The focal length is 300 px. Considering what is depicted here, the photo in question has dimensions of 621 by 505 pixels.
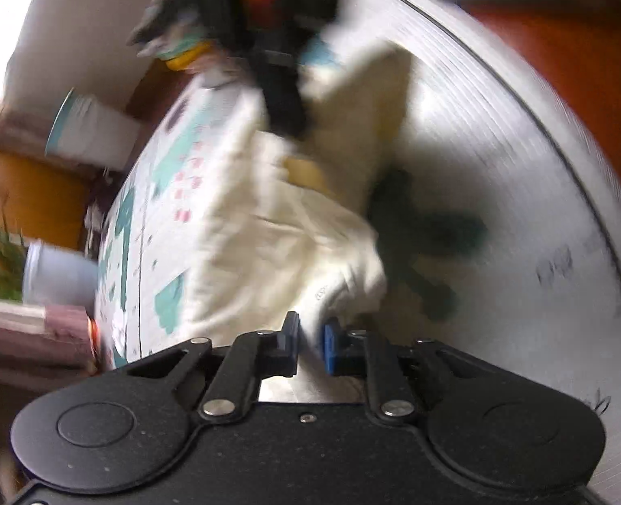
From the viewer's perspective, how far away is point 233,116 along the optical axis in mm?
512

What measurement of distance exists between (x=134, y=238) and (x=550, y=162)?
93.1cm

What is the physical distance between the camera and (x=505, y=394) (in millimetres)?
58

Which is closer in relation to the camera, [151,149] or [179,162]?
[179,162]

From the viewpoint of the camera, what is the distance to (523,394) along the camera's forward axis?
56mm

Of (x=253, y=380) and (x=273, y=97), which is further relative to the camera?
(x=273, y=97)

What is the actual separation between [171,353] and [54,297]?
1.34m

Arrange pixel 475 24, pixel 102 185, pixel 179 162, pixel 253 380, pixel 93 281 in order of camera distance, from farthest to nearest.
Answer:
pixel 102 185
pixel 93 281
pixel 179 162
pixel 475 24
pixel 253 380

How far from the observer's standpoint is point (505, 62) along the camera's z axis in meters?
0.20

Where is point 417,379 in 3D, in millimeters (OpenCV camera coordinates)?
(32, 38, 80)

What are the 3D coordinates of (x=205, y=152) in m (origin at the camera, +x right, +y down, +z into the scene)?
(-0.210, -0.199, 0.555)

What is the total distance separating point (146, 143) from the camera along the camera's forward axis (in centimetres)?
101.4

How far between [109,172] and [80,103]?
451mm

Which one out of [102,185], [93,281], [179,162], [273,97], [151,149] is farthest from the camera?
[102,185]

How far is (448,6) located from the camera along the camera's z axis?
243 millimetres

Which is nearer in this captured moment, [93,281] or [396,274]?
[396,274]

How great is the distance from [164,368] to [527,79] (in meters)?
0.32

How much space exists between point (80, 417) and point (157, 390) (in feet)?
0.07

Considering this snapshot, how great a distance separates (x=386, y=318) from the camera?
241mm

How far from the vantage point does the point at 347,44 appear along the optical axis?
1.135ft

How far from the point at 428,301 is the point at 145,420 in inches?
8.48

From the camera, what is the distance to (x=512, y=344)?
175 mm

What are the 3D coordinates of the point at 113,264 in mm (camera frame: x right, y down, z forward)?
(-700, 46, 909)
